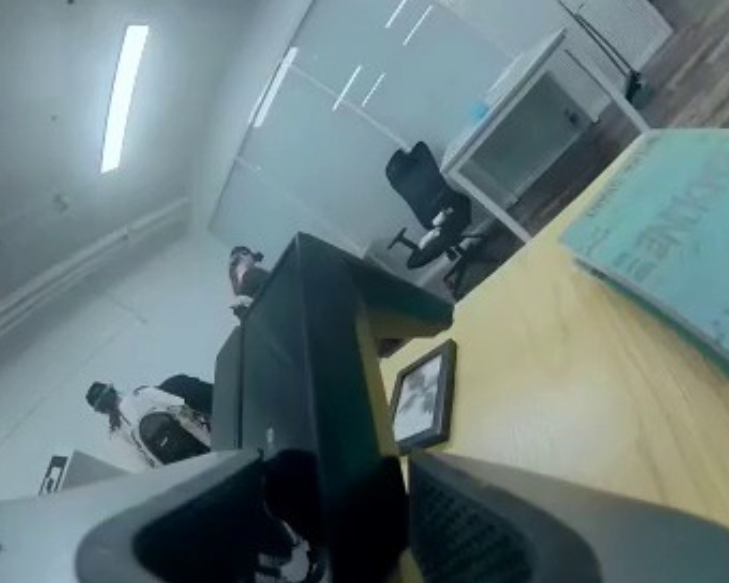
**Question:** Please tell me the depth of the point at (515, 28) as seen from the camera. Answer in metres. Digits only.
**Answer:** 1.95

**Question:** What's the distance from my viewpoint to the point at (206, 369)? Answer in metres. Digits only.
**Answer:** 2.98

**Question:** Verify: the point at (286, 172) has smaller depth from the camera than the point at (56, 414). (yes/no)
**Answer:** No

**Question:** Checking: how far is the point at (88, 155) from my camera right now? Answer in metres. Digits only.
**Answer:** 2.46

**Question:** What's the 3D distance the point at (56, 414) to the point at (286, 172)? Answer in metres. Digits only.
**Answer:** 3.06

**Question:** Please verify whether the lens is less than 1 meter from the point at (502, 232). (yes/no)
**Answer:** No

